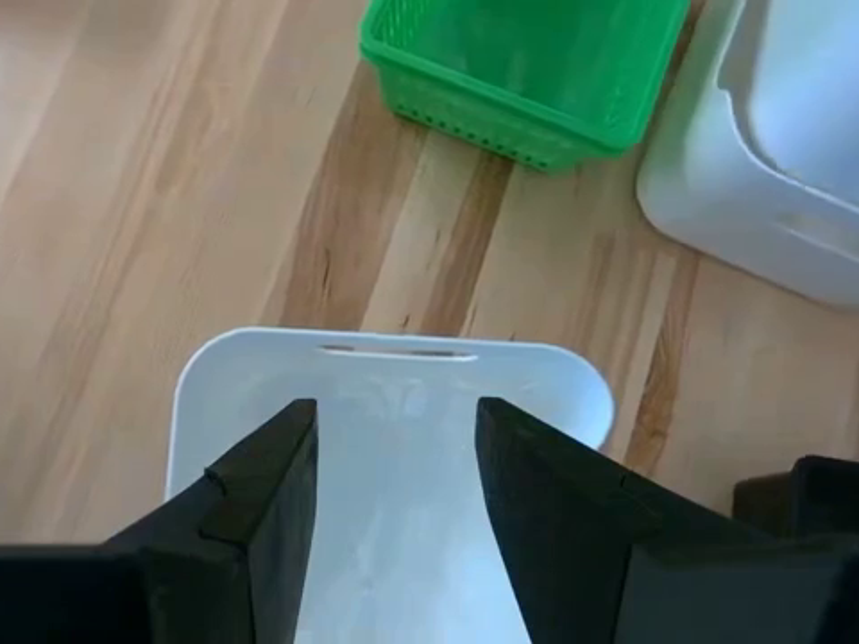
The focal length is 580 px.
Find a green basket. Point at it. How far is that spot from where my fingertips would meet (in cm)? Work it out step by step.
Where the fingertips would meet: pixel (405, 428), depth ≈ 11.0 cm
Green basket: pixel (528, 74), depth ≈ 28.5 cm
Forward = object depth - fingertip depth = 28.5 - 11.0 = 17.5 cm
Right of the fingertips ≈ 7.7 cm
Down from the fingertips ≈ -14.4 cm
Straight-line distance = √(forward² + right² + down²) = √(17.5² + 7.7² + (-14.4)²) = 23.9 cm
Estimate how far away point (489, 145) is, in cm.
27.2
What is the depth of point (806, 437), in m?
0.264
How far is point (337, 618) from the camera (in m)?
0.251
